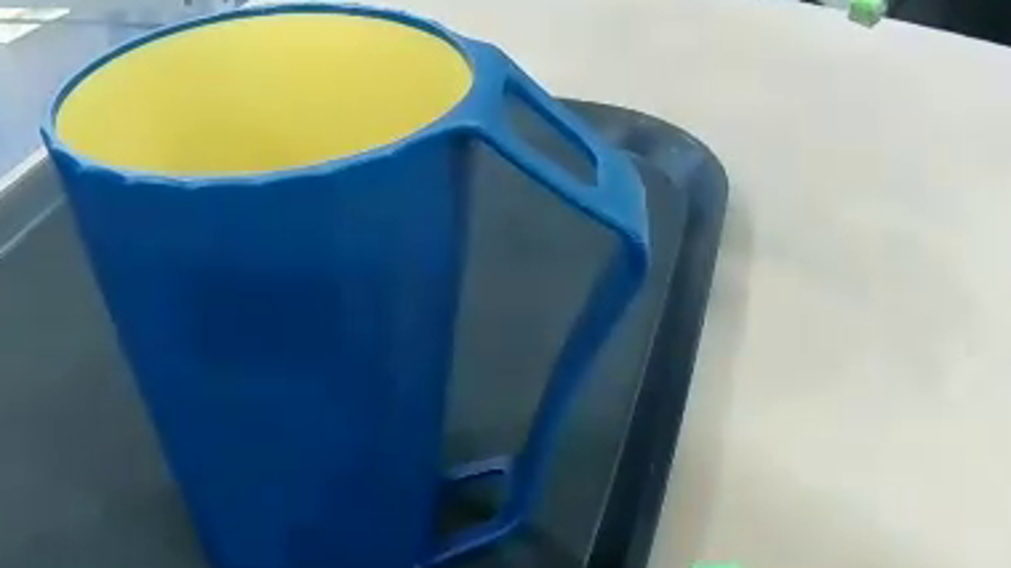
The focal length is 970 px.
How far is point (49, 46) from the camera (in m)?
2.913
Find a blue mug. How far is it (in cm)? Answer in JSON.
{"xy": [265, 222], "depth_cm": 14.1}
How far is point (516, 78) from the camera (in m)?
0.168
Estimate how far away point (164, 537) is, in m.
0.237
